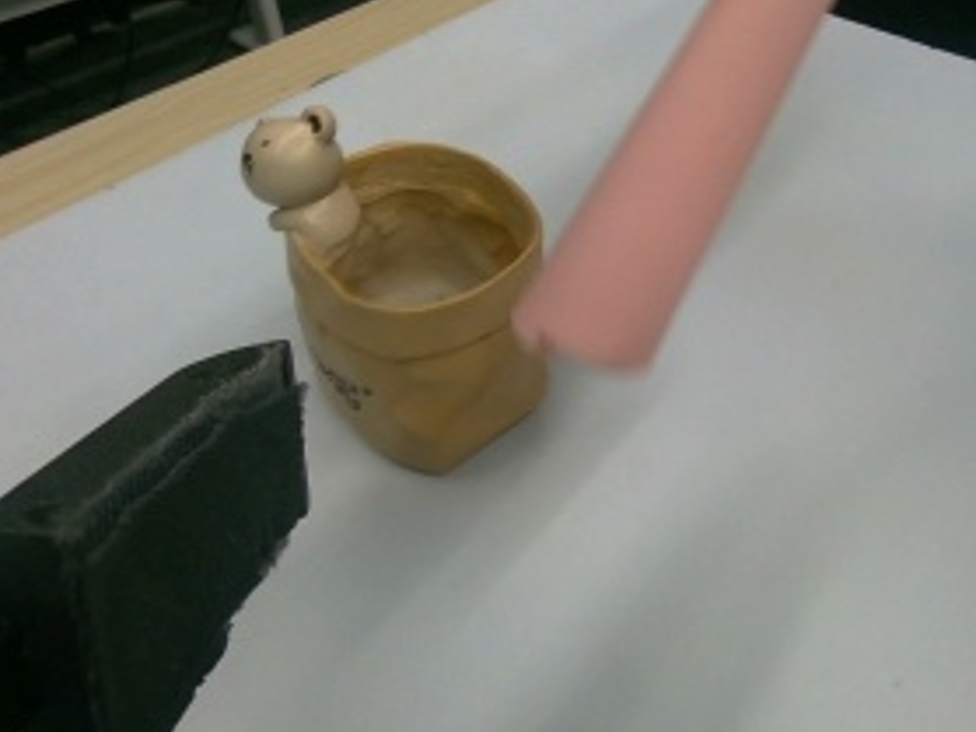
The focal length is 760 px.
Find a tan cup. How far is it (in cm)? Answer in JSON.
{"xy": [432, 380], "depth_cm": 21.1}
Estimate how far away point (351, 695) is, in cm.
19.8
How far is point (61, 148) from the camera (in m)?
0.393
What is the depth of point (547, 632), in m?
0.212
